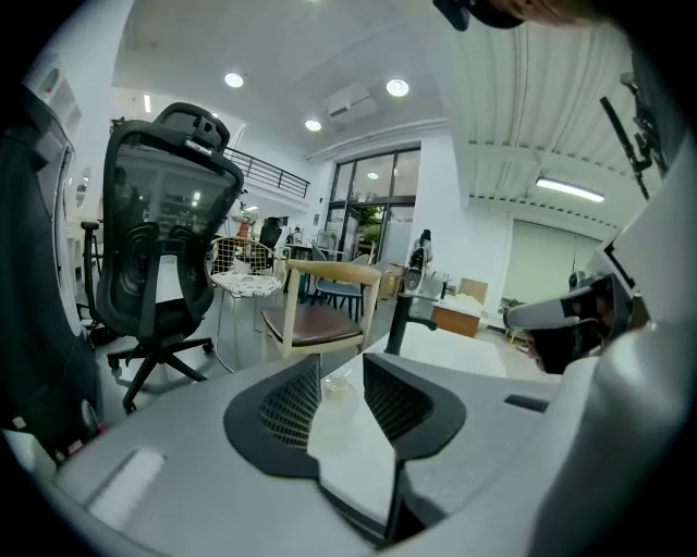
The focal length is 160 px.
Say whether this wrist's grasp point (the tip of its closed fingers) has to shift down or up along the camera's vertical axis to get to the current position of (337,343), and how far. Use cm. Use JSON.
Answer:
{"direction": "down", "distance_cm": 19.4}

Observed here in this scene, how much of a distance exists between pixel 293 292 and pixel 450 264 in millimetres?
3993

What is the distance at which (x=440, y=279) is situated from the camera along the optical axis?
341.7 cm

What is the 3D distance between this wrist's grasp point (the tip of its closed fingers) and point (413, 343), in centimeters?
50.4

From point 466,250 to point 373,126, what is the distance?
14.941ft

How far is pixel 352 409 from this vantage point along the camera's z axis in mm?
185

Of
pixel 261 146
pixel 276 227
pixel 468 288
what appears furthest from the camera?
pixel 261 146

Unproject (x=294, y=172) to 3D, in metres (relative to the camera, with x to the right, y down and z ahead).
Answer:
(-1.935, -3.795, 5.264)

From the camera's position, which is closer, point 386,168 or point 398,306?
point 398,306

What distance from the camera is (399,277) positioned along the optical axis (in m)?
3.69

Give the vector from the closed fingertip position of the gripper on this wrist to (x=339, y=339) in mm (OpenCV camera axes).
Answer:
(-40, 184, 481)

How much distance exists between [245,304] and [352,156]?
18.435ft

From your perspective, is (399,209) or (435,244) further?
(399,209)

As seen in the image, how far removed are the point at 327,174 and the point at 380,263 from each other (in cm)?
504.2

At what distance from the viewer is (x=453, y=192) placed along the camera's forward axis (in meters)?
3.31

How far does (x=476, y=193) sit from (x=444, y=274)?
2010 millimetres

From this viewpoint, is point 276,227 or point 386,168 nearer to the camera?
point 276,227

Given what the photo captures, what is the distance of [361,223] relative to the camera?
5219 mm

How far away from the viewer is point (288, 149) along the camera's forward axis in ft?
15.73

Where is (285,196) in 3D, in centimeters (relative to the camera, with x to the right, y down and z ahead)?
(-212.3, -275.4, 513.5)

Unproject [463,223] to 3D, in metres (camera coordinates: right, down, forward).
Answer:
(2.688, -1.236, 3.286)

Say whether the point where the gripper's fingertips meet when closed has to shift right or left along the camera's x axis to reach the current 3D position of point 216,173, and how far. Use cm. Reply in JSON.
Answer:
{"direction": "left", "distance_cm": 48.6}

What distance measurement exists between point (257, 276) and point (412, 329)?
1.02m

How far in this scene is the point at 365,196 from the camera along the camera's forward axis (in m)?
4.98

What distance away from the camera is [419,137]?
357.4 centimetres

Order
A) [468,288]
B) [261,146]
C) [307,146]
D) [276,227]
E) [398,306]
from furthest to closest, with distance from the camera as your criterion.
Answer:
1. [307,146]
2. [261,146]
3. [468,288]
4. [276,227]
5. [398,306]

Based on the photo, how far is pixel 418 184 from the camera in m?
3.74
